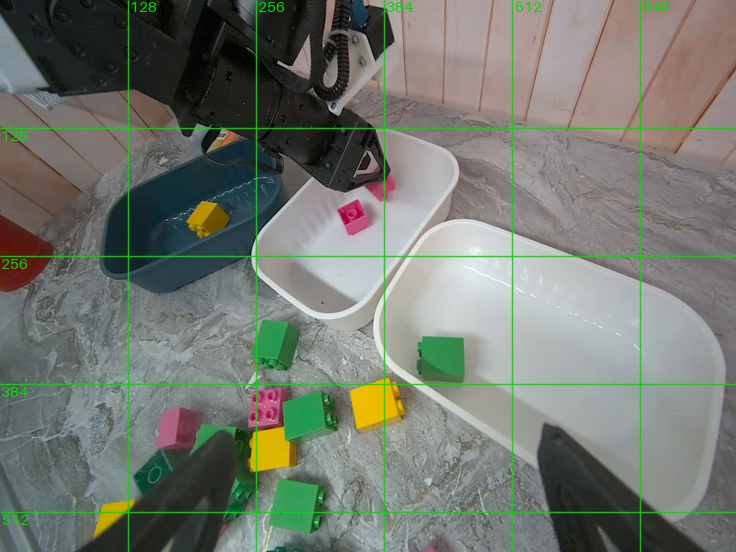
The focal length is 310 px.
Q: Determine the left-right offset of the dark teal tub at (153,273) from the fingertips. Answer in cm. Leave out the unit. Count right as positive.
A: -27.3
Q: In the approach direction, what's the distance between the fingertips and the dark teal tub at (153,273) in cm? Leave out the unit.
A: 27.3
